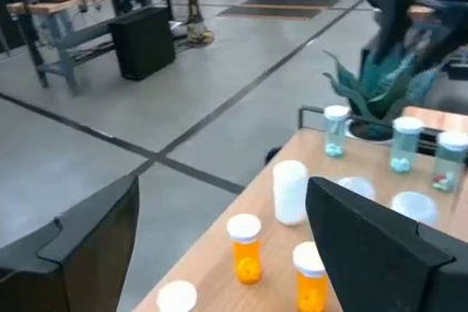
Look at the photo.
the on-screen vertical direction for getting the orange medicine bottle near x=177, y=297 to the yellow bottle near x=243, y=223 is up
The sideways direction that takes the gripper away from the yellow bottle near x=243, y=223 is left.
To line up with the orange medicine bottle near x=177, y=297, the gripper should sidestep left.
